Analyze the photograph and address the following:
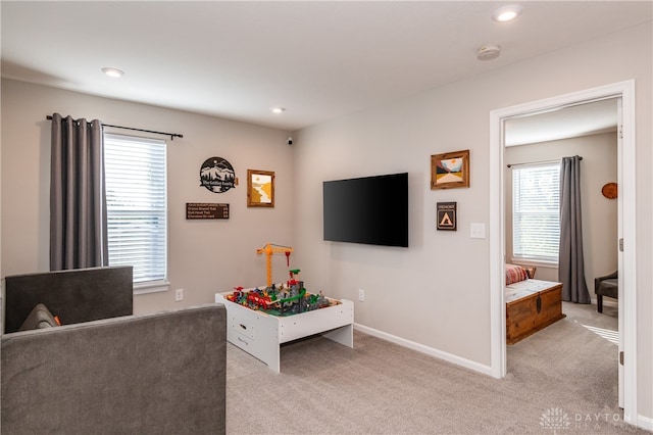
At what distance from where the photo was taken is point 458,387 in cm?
274

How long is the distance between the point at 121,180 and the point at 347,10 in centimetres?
285

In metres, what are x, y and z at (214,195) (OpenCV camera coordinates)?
(-1.32, -0.26, 4.35)

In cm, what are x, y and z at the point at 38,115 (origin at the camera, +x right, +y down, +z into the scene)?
(-254, -89, 323)

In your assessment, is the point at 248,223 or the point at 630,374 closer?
the point at 630,374

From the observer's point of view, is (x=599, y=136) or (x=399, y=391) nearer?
(x=399, y=391)

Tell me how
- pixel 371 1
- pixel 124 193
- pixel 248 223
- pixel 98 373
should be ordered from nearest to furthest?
1. pixel 98 373
2. pixel 371 1
3. pixel 124 193
4. pixel 248 223

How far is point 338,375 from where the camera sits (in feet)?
9.68

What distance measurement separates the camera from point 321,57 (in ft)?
8.88

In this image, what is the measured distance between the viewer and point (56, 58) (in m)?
2.71

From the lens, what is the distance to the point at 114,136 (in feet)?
12.0

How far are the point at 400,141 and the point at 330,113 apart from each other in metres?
0.99

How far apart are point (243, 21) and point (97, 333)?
1.84 metres

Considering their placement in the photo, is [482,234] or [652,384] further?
[482,234]

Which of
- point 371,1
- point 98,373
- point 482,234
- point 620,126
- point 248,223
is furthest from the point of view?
point 248,223

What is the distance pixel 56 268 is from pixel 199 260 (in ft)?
4.44

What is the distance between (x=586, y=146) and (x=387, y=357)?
4.61m

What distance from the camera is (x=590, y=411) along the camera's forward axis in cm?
241

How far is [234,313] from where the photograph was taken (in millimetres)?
3500

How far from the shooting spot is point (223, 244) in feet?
14.5

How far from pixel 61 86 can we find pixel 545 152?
6.46 m

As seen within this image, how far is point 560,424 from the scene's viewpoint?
2.27m

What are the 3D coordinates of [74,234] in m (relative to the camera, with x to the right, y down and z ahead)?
(-2.26, 0.15, 3.30)
